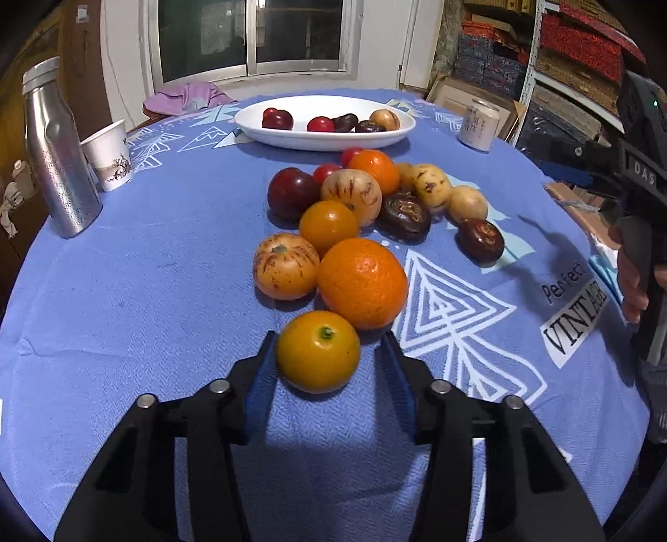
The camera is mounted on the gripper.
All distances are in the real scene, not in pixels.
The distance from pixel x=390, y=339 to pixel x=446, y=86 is 66.9 inches.
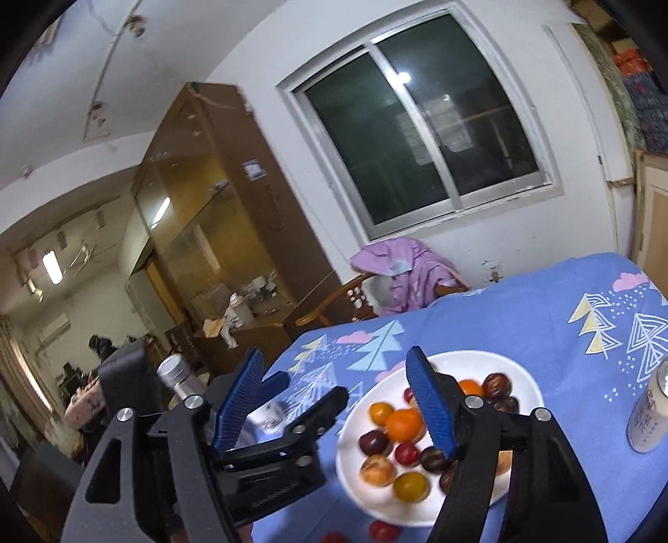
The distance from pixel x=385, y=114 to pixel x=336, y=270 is 38.7 inches.
